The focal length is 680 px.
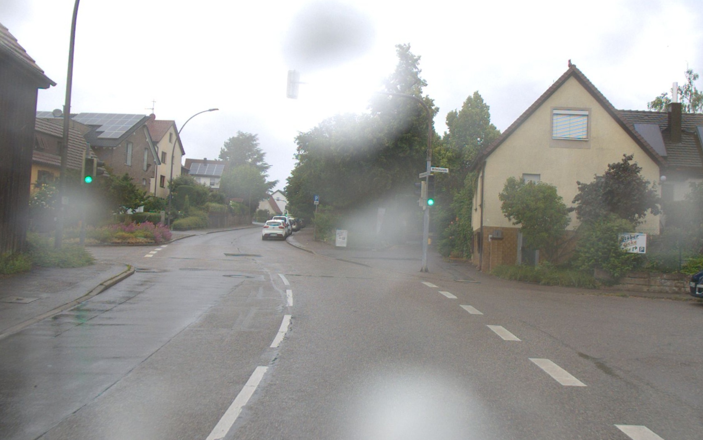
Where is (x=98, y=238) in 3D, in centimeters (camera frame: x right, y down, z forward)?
(-1235, 85, 3330)

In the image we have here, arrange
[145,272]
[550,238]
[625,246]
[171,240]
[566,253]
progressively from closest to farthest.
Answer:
[145,272] → [625,246] → [550,238] → [566,253] → [171,240]

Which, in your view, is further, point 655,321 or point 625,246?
point 625,246

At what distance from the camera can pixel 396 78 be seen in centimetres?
4472

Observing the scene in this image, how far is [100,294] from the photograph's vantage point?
43.8ft

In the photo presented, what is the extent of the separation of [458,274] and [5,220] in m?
14.3

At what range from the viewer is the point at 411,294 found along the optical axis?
15.9 meters

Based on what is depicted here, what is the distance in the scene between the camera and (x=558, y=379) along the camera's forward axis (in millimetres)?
7137

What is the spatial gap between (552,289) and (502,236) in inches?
201

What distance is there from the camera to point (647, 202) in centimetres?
2265

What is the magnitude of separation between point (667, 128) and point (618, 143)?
7.71 meters

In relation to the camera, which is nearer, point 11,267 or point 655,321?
point 655,321

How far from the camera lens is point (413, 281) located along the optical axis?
20084mm

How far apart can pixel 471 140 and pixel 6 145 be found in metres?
47.5

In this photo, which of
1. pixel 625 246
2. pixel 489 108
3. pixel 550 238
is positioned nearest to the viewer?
pixel 625 246

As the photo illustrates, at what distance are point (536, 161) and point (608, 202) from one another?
4.32 metres

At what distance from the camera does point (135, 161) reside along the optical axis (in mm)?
68474

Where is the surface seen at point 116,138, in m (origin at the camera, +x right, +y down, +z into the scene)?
(-22.29, -7.32, 64.69)

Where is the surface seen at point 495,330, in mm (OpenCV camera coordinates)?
(2281, 1663, 10674)

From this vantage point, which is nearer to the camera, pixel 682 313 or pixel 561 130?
pixel 682 313

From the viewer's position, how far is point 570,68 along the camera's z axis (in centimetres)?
2659

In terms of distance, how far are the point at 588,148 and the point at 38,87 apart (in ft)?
64.1

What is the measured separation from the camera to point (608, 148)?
26.4 metres
